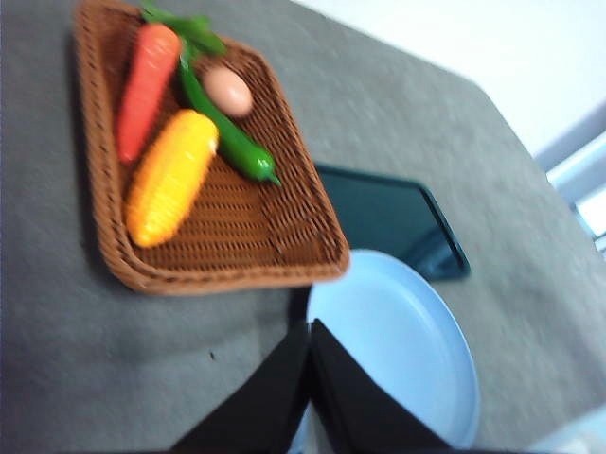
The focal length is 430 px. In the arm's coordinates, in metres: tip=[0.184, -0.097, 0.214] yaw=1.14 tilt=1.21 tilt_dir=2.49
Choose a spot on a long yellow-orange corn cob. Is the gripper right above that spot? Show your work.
Long yellow-orange corn cob: at (171, 176)
Where the gripper would land: below the picture
Error right in the picture ~ -0.046 m
Error up in the picture ~ 0.189 m
Picture right, in the arm's axes = (cos(yaw), sin(yaw)) = (cos(1.14), sin(1.14)) = (0.418, 0.909)
Picture up, in the arm's axes = (-sin(yaw), cos(yaw)) = (-0.909, 0.418)
Move = error right * picture right + error up * picture up = -0.046 * (0.418, 0.909) + 0.189 * (-0.909, 0.418) = (-0.191, 0.037) m
Goal = tip + move = (0.184, -0.097) + (-0.191, 0.037) = (-0.007, -0.060) m
Distance to move = sqrt((-0.191)**2 + 0.037**2) = 0.195 m
Lined up (within 0.02 m)? 0.195 >= 0.02, so no
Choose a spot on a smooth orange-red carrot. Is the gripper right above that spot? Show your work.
Smooth orange-red carrot: at (147, 78)
Where the gripper would land: below the picture
Error right in the picture ~ -0.092 m
Error up in the picture ~ 0.284 m
Picture right, in the arm's axes = (cos(yaw), sin(yaw)) = (cos(1.14), sin(1.14)) = (0.418, 0.909)
Picture up, in the arm's axes = (-sin(yaw), cos(yaw)) = (-0.909, 0.418)
Move = error right * picture right + error up * picture up = -0.092 * (0.418, 0.909) + 0.284 * (-0.909, 0.418) = (-0.297, 0.035) m
Goal = tip + move = (0.184, -0.097) + (-0.297, 0.035) = (-0.113, -0.062) m
Distance to move = sqrt((-0.297)**2 + 0.035**2) = 0.299 m
Lined up (within 0.02 m)? 0.299 >= 0.02, so no
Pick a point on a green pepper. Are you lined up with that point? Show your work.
Green pepper: at (228, 137)
Where the gripper would land: below the picture
Error right in the picture ~ -0.010 m
Error up in the picture ~ 0.285 m
Picture right, in the arm's axes = (cos(yaw), sin(yaw)) = (cos(1.14), sin(1.14)) = (0.418, 0.909)
Picture up, in the arm's axes = (-sin(yaw), cos(yaw)) = (-0.909, 0.418)
Move = error right * picture right + error up * picture up = -0.010 * (0.418, 0.909) + 0.285 * (-0.909, 0.418) = (-0.263, 0.110) m
Goal = tip + move = (0.184, -0.097) + (-0.263, 0.110) = (-0.079, 0.013) m
Distance to move = sqrt((-0.263)**2 + 0.110**2) = 0.285 m
Lined up (within 0.02 m)? 0.285 >= 0.02, so no
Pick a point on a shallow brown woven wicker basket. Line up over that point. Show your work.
Shallow brown woven wicker basket: at (238, 248)
Where the gripper would land: below the picture
Error right in the picture ~ 0.027 m
Error up in the picture ~ 0.185 m
Picture right, in the arm's axes = (cos(yaw), sin(yaw)) = (cos(1.14), sin(1.14)) = (0.418, 0.909)
Picture up, in the arm's axes = (-sin(yaw), cos(yaw)) = (-0.909, 0.418)
Move = error right * picture right + error up * picture up = 0.027 * (0.418, 0.909) + 0.185 * (-0.909, 0.418) = (-0.157, 0.102) m
Goal = tip + move = (0.184, -0.097) + (-0.157, 0.102) = (0.027, 0.005) m
Distance to move = sqrt((-0.157)**2 + 0.102**2) = 0.187 m
Lined up already (within 0.02 m)? 0.187 >= 0.02, so no
